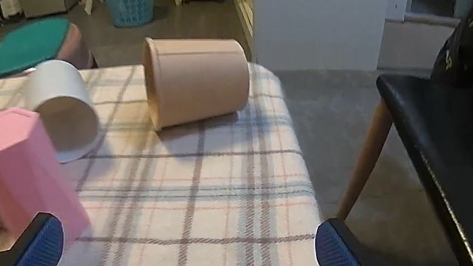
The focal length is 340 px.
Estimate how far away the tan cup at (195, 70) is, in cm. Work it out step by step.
Physical size: about 7.2 cm
Opposite edges: (193, 39), (200, 119)
Apparent size = sqrt((200 - 193)^2 + (119 - 39)^2) = 80 px
Distance = focal length * physical size / apparent size = 340 * 7.2 / 80 = 30.6 cm
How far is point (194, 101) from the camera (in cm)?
29.6
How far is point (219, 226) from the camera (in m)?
0.233
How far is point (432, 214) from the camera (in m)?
0.781
